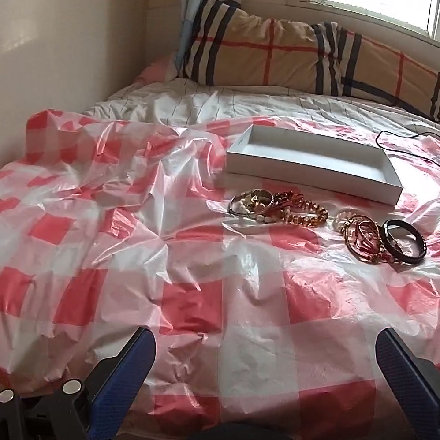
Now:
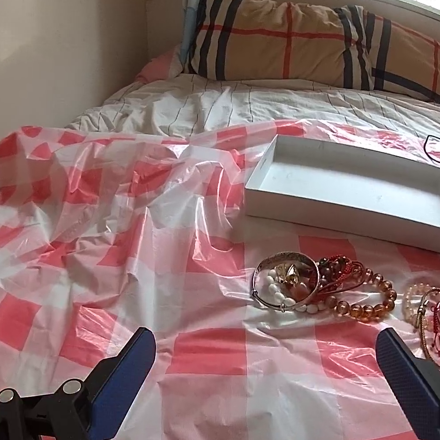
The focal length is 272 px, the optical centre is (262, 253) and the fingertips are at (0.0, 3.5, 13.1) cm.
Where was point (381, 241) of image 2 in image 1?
[322, 189]
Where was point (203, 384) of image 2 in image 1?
[194, 246]
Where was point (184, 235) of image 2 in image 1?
[184, 178]
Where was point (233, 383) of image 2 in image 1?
[213, 245]
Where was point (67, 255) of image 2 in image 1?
[96, 192]
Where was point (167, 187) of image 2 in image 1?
[173, 150]
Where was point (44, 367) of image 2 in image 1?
[81, 246]
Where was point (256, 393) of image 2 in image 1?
[228, 249]
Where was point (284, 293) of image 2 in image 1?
[249, 209]
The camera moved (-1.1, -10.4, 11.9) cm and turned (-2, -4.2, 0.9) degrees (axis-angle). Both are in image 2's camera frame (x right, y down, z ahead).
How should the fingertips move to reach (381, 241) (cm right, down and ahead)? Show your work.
Same point in image 1: (322, 189)
Lens distortion: small
With the camera's turn undone = (322, 189) rotated by (2, 4.2, -0.9) degrees = (343, 176)
Disparity in y = 176 - 241 = -65 px
Pixels from centre = 176 - 253 = -77 px
Depth = (focal length * move down - pixels from centre * move ahead) / disparity = (272 * (-10.4) - (-77) * 11.9) / (-65) = (-2828.8 - (-916.3)) / (-65) = -1912.5 / (-65) = 29.4 cm
Right of the camera ≈ 13.7 cm
Down from the camera ≈ -1.4 cm
From the fingertips = (right, down, depth) - fingertips = (13.7, -1.4, 29.4) - (0.0, 3.5, 13.1) = (13.7, -4.9, 16.3) cm
Between the fingers? no
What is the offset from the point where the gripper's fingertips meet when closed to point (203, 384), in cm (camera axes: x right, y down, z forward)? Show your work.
Same point in image 1: (194, 246)
Lens distortion: too large to triangulate
Estimated depth ≈ 15.6 cm
Right of the camera ≈ -3.7 cm
Down from the camera ≈ 8.3 cm
From the fingertips = (right, down, depth) - fingertips = (-3.7, 8.3, 15.6) - (0.0, 3.5, 13.1) = (-3.7, 4.8, 2.5) cm
Between the fingers? no
